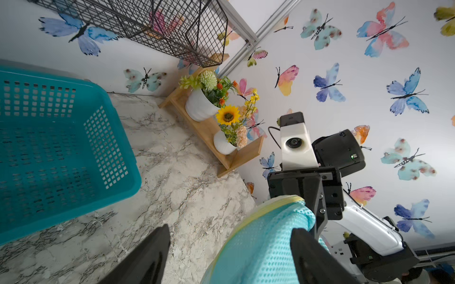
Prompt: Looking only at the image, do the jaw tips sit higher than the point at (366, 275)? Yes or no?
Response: yes

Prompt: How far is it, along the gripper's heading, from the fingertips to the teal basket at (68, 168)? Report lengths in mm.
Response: 222 mm

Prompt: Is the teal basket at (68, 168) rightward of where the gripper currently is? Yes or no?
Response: no

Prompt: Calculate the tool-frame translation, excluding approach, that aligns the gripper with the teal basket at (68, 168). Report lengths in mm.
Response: left 346 mm, down 108 mm

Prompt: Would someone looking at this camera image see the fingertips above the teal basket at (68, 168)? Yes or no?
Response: no

